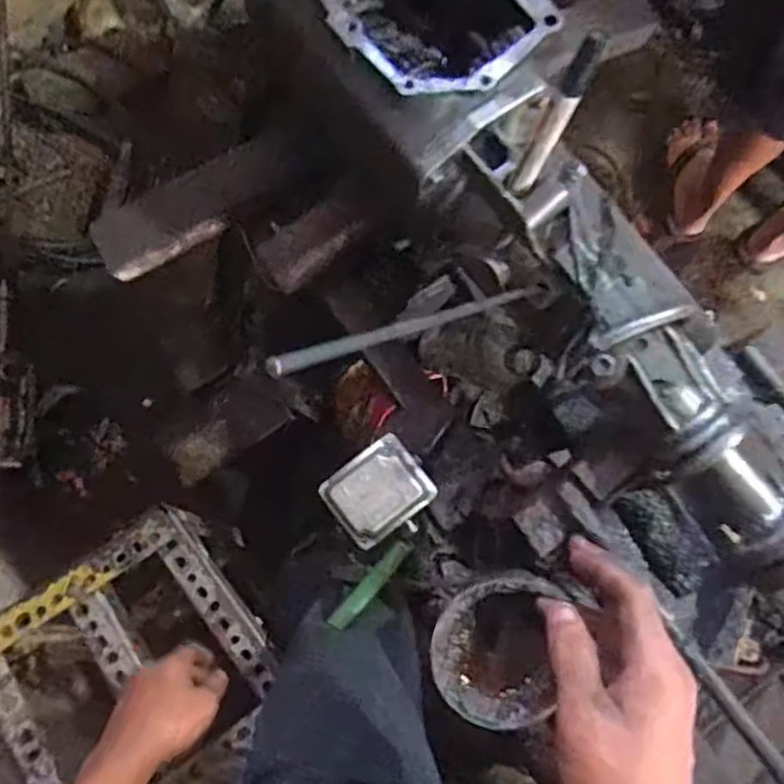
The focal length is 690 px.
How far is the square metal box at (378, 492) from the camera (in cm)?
62.6
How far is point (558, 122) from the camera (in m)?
0.456
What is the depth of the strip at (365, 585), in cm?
63.9
